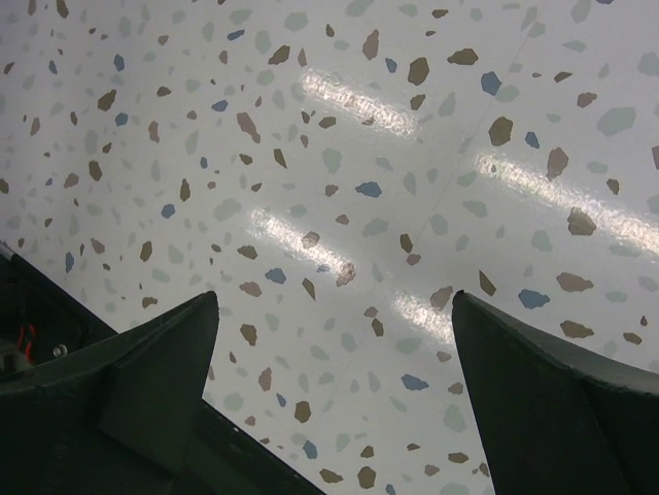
Of the pair the point at <569, 43> and the point at <258, 327>, the one farther out is the point at <258, 327>.
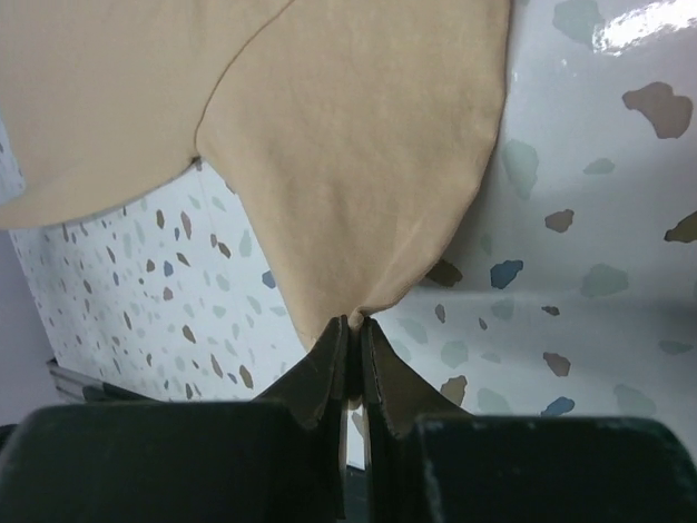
Of the pair the point at <396, 229> and the point at <499, 18>, the one farther out is the point at <396, 229>.
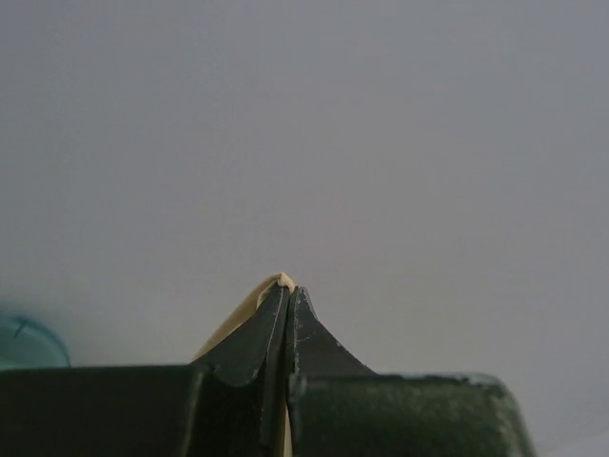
Of the pair the point at <456, 228> and the point at <567, 402>, the one farther out is the point at <567, 402>.
